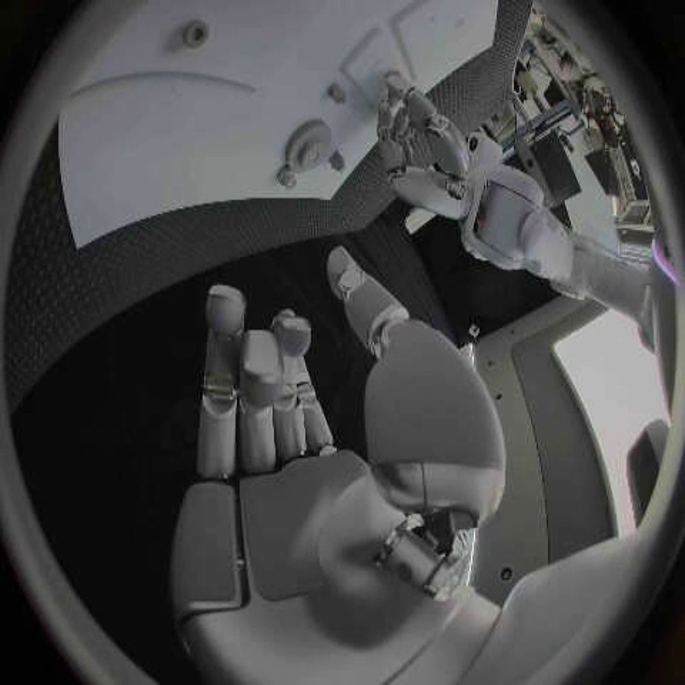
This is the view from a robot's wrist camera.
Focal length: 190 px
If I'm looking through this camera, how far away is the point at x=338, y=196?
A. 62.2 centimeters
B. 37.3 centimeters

B

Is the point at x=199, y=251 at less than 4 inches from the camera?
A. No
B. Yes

A

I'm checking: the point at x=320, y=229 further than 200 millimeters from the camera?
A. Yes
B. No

A

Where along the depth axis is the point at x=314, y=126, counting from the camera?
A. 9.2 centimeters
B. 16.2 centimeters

B

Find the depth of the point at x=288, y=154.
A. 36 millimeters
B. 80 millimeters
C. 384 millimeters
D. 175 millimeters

D

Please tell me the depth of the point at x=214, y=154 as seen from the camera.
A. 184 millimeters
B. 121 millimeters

B

